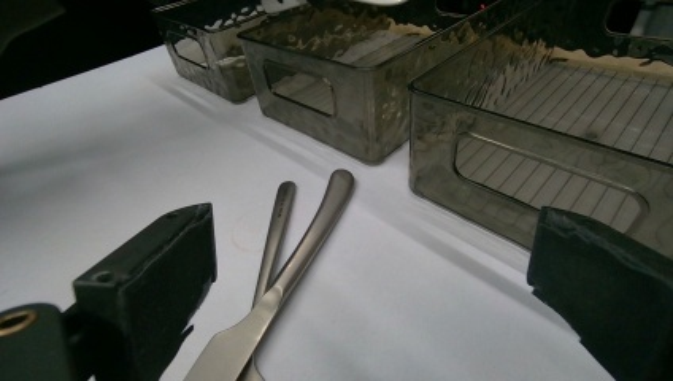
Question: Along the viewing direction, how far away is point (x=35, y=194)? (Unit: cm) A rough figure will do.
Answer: 29 centimeters

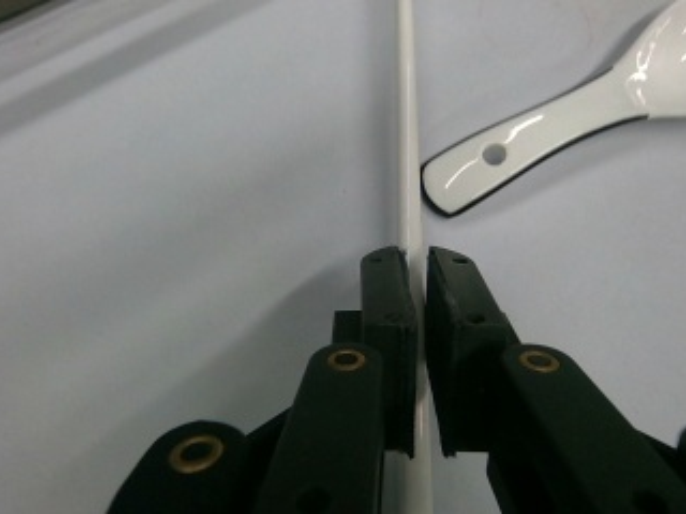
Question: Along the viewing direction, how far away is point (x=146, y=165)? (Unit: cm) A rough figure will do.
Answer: 13 centimeters

